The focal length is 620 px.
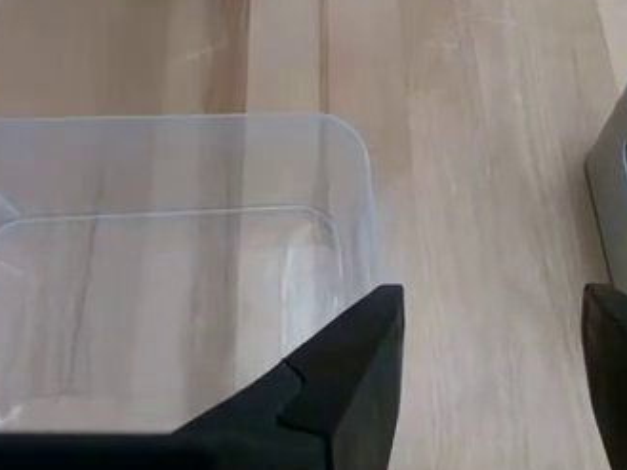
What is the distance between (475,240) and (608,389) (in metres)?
0.254

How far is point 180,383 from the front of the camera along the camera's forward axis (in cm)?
31.1

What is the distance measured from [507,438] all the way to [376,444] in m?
0.243

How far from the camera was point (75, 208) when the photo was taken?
0.343 metres

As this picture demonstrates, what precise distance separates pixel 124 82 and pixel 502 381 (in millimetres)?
265

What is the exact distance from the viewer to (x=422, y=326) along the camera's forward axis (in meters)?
0.319

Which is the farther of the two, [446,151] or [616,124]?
[446,151]

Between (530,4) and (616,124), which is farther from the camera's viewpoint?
(530,4)

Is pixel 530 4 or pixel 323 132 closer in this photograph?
pixel 323 132

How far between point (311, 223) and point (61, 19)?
192 mm

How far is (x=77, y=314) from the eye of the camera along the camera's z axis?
12.75 inches

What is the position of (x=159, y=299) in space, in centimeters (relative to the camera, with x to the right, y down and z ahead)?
(-7.3, 3.1, 32.6)

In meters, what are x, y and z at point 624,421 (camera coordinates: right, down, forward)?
(0.043, 0.026, 0.080)

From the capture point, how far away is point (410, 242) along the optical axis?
33.5 centimetres

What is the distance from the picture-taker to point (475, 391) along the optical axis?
0.306 metres

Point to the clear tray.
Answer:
[107,267]

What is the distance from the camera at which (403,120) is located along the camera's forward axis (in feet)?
1.186

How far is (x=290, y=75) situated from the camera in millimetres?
373
